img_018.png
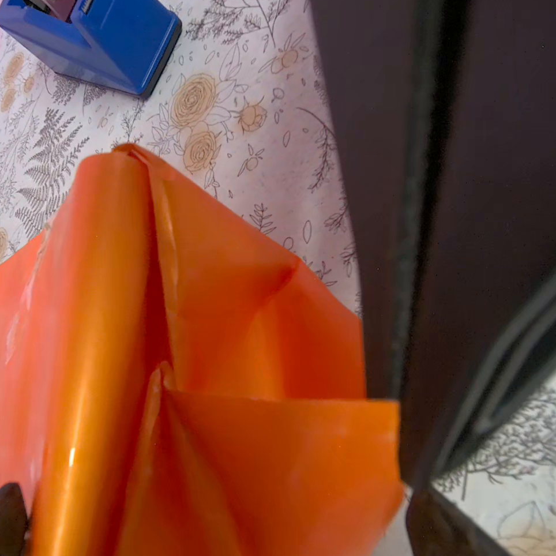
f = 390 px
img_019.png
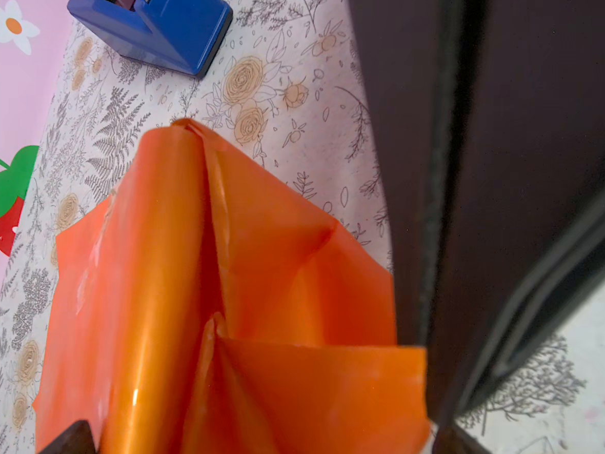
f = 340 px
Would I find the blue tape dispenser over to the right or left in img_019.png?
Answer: Left.
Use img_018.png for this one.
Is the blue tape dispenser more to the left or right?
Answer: Left.
